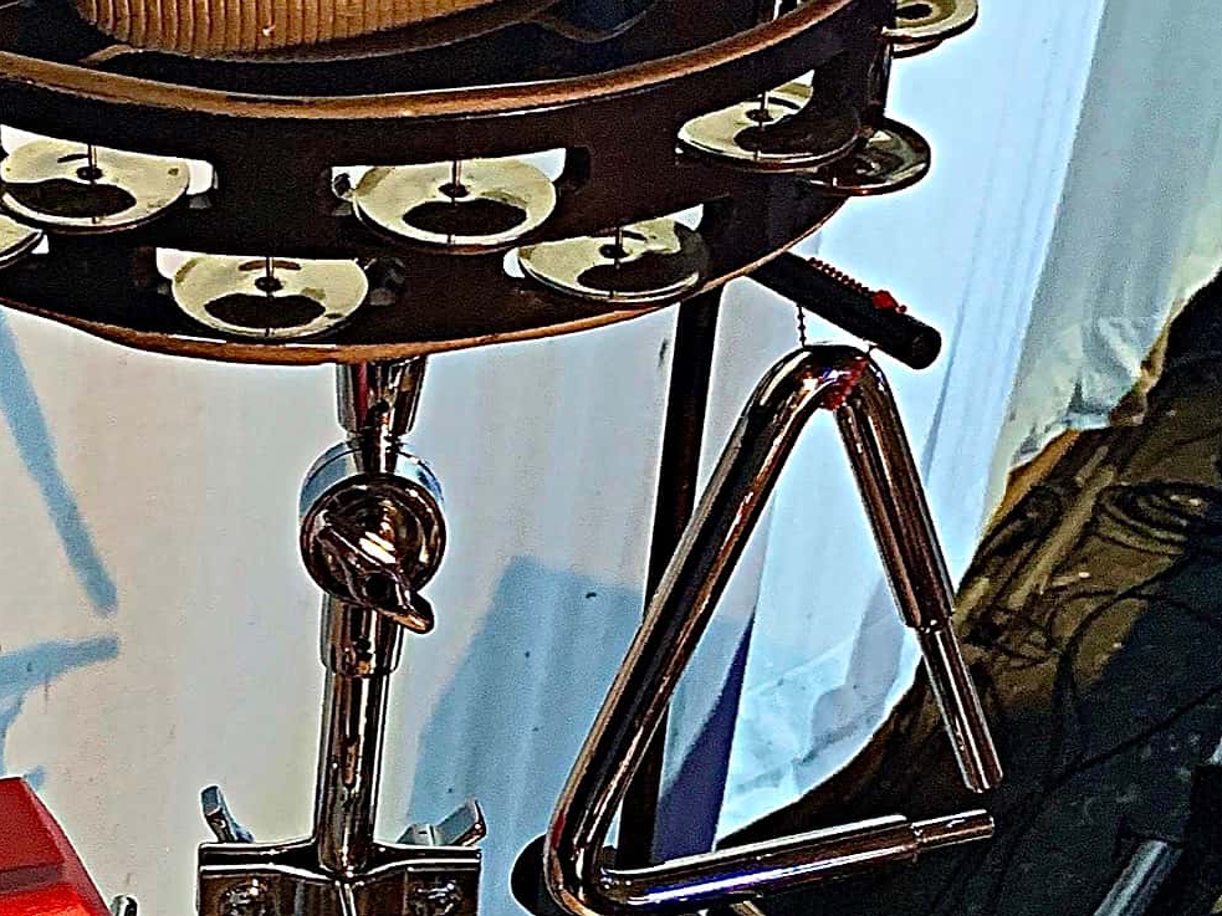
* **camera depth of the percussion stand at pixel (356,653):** 1.12m.
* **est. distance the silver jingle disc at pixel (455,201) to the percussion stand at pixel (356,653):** 0.25m.
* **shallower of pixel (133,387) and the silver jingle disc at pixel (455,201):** The silver jingle disc at pixel (455,201).
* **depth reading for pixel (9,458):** 1.33m.
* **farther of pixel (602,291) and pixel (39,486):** Pixel (39,486).
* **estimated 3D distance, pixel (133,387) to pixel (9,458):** 0.07m.
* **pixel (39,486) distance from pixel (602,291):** 0.46m.
